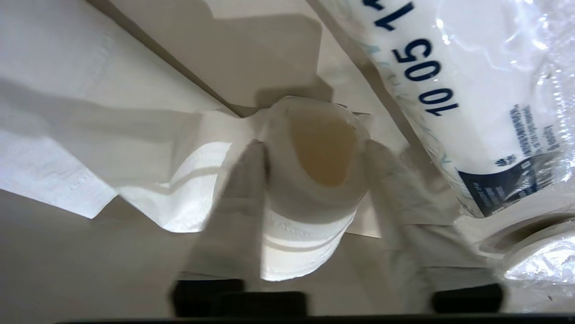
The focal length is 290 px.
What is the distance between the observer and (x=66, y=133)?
0.141m

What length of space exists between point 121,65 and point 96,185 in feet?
0.238

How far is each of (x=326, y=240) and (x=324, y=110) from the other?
0.224ft

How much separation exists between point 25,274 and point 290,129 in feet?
0.458

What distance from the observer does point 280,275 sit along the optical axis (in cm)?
17.1

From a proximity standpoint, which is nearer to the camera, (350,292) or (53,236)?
(53,236)

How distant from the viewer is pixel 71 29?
110 mm

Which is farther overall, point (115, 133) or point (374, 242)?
point (374, 242)

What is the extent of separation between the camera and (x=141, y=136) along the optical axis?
0.149 m

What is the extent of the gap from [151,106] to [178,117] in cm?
1.4

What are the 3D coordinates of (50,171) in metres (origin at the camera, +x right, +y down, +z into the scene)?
(-0.122, 0.002, 0.148)

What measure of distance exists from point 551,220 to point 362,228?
0.184m

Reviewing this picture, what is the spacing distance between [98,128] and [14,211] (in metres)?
0.061

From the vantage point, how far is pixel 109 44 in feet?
0.385

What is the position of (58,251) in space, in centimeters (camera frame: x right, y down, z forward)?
(-11.4, 4.2, 14.3)

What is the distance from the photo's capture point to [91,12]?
10.8 centimetres

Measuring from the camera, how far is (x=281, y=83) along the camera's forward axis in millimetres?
145

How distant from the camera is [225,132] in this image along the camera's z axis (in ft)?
0.510

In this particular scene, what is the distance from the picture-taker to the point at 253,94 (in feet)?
0.483

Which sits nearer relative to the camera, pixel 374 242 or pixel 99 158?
pixel 99 158

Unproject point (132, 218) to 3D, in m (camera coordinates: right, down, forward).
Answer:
(-0.090, 0.030, 0.170)
